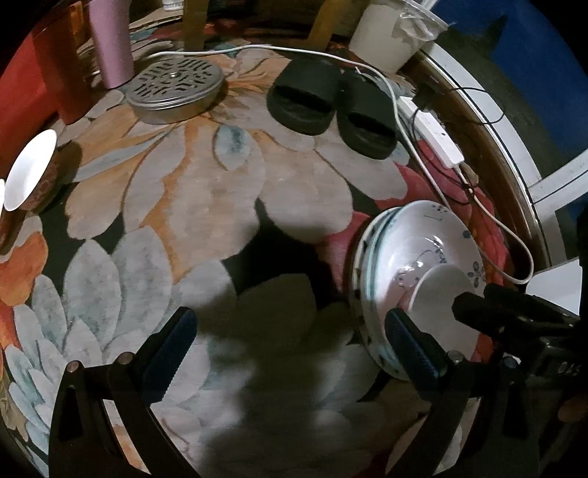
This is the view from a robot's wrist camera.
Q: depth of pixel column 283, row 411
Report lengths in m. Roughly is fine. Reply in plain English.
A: Pixel column 283, row 411 is at a depth of 0.17 m.
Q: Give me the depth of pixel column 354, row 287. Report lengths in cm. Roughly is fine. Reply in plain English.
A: The distance from the camera to pixel column 354, row 287 is 19 cm.
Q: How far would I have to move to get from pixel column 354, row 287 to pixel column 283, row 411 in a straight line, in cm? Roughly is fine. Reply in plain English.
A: The real-world distance between pixel column 354, row 287 and pixel column 283, row 411 is approximately 13 cm.
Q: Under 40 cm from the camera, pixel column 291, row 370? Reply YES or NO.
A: YES
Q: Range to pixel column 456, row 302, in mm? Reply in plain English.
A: The depth of pixel column 456, row 302 is 108 mm.
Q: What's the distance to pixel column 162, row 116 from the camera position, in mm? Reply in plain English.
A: The estimated depth of pixel column 162, row 116 from the camera is 208 mm.
